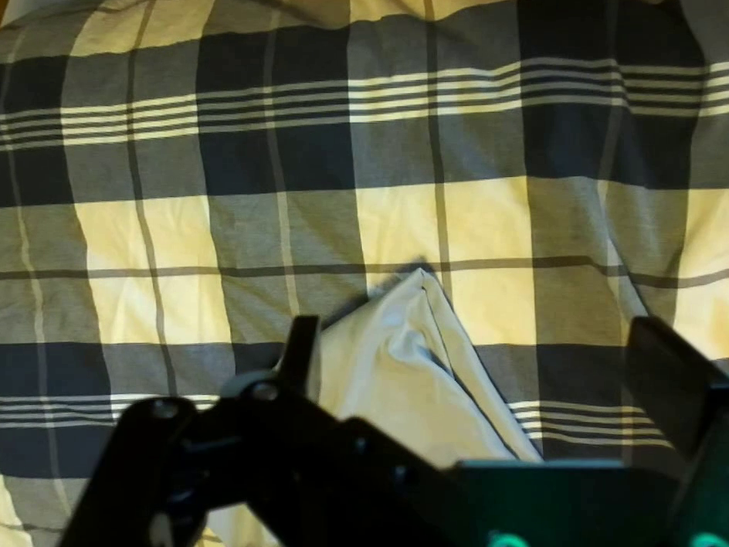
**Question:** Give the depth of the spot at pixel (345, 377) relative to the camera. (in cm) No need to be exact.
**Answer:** 54 centimeters

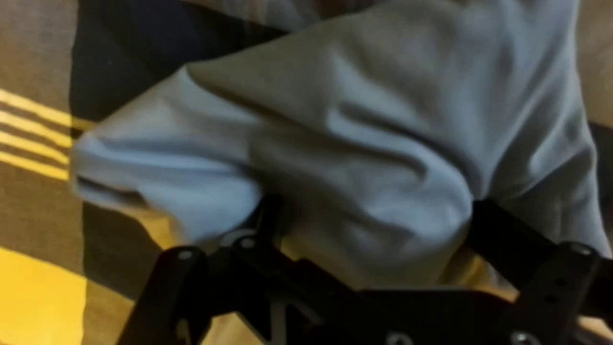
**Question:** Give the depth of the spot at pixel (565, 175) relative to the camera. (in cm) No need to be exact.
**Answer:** 14 centimeters

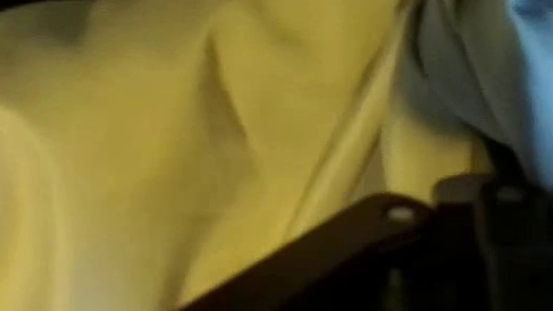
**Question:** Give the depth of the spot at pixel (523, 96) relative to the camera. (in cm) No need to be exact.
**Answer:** 13 centimeters

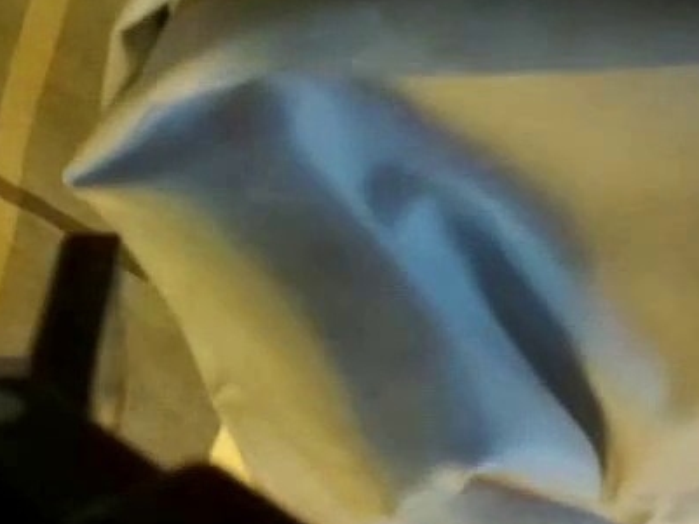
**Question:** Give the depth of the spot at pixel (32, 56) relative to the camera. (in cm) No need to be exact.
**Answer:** 30 centimeters

